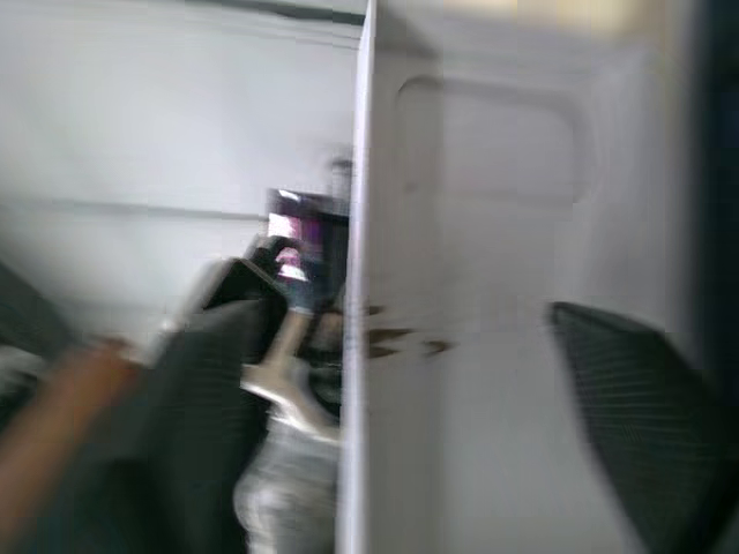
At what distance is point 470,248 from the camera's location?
0.128m

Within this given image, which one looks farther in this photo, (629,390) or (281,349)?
(281,349)

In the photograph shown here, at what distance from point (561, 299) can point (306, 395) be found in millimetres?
136

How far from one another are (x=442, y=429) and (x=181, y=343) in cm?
6.8

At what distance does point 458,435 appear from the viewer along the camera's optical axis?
0.112 m

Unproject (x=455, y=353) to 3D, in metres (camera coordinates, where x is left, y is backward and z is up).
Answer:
(-0.024, -0.119, -0.020)

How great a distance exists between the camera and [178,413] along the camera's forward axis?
0.219 ft

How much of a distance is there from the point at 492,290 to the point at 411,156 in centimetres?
4.5

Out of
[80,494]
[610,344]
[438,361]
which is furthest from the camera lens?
[438,361]

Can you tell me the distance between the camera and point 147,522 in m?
0.062

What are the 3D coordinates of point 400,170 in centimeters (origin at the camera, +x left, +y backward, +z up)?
(-1.0, -12.9, 3.0)

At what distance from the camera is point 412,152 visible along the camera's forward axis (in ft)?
0.432

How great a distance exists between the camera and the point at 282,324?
0.743 ft

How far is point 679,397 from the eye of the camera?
0.066 metres

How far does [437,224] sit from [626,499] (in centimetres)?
7.8

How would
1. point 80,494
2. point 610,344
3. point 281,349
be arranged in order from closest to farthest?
point 80,494 < point 610,344 < point 281,349

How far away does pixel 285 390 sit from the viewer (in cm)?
22.2

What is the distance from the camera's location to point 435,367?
0.117 meters

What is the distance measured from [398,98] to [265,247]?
0.455ft

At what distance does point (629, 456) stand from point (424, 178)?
0.277 feet

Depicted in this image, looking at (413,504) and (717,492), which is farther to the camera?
(413,504)

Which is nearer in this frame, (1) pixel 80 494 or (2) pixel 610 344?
(1) pixel 80 494

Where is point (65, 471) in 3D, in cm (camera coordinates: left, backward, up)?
(4.0, -6.0, -2.6)
